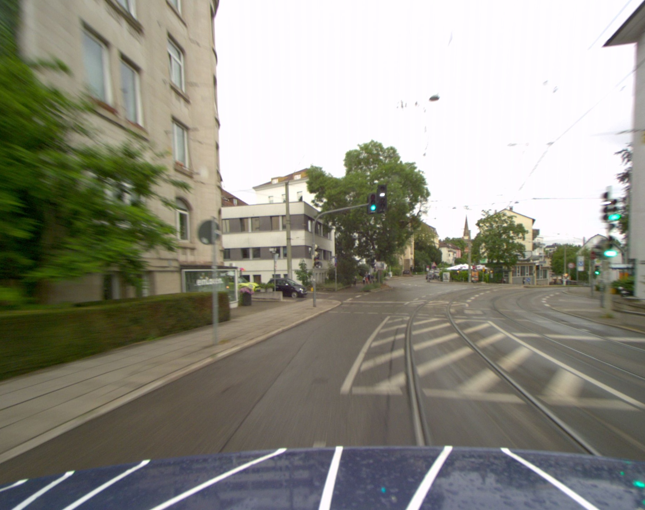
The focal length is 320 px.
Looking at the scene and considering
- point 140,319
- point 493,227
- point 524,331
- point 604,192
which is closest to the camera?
point 140,319

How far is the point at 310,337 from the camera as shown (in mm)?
9405

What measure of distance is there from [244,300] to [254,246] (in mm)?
18339

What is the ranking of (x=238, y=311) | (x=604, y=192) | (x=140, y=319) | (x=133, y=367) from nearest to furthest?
(x=133, y=367) → (x=140, y=319) → (x=604, y=192) → (x=238, y=311)

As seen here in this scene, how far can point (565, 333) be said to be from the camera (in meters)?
8.76

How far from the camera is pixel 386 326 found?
10.4 meters

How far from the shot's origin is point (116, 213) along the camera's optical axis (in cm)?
790

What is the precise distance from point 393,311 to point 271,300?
1097 cm

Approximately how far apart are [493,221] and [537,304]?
47.3 metres

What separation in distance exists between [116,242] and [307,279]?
84.1 ft

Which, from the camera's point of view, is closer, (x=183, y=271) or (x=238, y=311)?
(x=183, y=271)

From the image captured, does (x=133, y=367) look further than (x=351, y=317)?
No

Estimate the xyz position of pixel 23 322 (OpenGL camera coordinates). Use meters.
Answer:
(-5.01, -1.16, -5.68)

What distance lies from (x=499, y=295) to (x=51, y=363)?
2797 centimetres

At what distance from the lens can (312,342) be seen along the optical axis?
8669 mm

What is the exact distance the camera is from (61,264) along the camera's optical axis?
7607 mm

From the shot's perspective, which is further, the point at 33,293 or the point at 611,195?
the point at 611,195

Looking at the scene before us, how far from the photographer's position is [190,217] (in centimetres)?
1697

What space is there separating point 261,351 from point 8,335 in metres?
4.39

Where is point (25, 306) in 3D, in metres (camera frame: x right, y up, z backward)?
(-6.27, -1.12, -7.18)

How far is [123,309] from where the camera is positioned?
7.97 metres

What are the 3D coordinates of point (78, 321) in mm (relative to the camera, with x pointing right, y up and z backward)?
(-4649, -1294, -6396)

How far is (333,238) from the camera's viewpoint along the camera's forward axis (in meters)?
48.8
